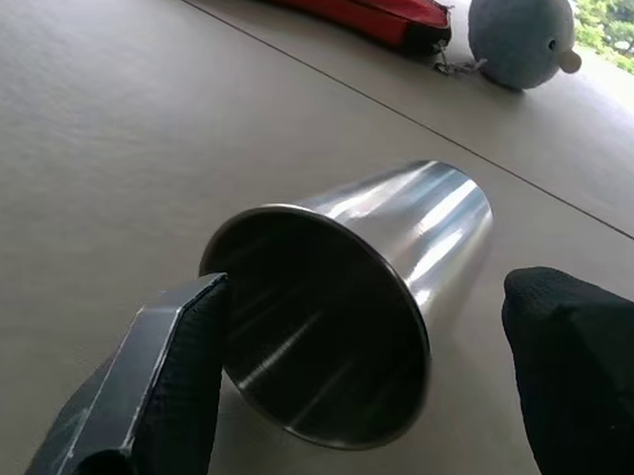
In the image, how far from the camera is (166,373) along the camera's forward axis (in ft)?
0.214

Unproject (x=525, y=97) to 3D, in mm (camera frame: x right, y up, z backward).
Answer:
(171, 115, -426)

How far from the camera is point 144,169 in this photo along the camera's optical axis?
0.598 feet

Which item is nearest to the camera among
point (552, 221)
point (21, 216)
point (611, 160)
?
point (21, 216)

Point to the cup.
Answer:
(428, 227)

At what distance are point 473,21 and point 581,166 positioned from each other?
0.451ft

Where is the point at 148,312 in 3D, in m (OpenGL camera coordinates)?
(-0.025, -0.011, -0.075)

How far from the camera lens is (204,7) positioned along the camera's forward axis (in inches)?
12.68

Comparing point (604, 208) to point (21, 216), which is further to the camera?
point (604, 208)

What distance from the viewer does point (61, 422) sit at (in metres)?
0.060

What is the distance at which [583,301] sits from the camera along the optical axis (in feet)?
0.246

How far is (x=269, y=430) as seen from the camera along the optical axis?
0.113 metres

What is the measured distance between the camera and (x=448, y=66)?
15.53 inches

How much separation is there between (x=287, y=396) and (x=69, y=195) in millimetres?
97

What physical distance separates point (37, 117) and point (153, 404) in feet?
0.536

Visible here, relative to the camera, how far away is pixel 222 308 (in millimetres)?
90

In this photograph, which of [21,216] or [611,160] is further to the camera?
[611,160]

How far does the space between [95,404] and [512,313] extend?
7.2 cm
